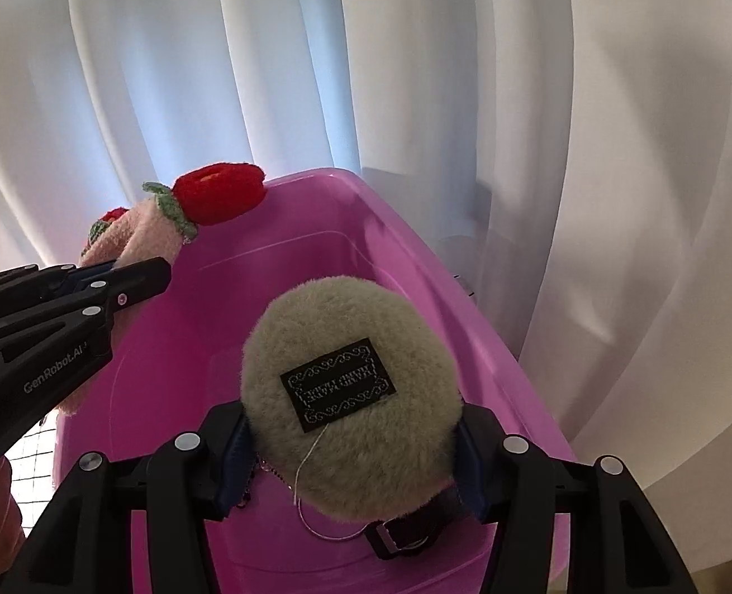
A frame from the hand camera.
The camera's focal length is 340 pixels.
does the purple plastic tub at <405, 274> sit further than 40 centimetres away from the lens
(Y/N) N
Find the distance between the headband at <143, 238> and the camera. I'd estimate 15.2 centimetres.
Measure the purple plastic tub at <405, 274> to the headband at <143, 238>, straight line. I get 15.6 centimetres.
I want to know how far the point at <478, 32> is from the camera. About 22.4 centimetres from the camera.
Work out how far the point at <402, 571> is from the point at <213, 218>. Estimated: 29.9 centimetres.
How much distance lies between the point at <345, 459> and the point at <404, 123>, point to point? Roughly 27.6 centimetres in a straight line.
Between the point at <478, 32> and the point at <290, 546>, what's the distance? That's roughly 47.9 centimetres.
